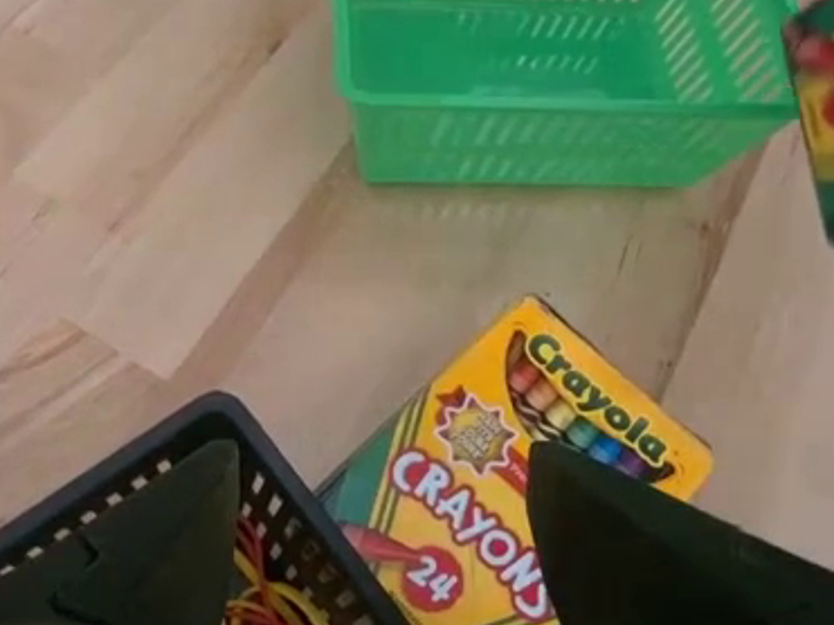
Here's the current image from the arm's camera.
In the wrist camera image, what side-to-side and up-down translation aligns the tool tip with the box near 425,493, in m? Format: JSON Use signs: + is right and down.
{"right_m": 0.016, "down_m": 0.051}
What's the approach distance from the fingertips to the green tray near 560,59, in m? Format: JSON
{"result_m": 0.221}
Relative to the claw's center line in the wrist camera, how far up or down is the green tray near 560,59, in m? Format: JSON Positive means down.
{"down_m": -0.062}
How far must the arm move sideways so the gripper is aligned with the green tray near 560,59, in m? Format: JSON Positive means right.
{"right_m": 0.083}
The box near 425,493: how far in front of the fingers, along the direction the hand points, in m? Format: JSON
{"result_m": 0.075}
